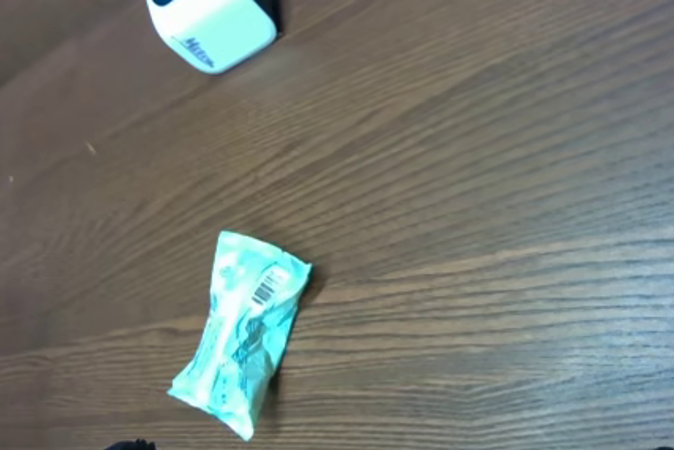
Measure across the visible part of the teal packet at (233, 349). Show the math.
True size: about 11.9 cm
Edges: (212, 414), (268, 244)
Size in the image = sqrt((268 - 212)^2 + (414 - 244)^2) = 179 px
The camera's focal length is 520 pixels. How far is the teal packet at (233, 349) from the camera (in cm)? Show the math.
Distance from the camera = focal length * true size / size in the image = 520 * 11.9 / 179 = 34.6 cm
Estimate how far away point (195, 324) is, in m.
0.41
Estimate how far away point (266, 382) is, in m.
0.35
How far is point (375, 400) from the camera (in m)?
0.32
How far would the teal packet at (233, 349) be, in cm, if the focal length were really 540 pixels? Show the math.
Distance from the camera = focal length * true size / size in the image = 540 * 11.9 / 179 = 35.9 cm
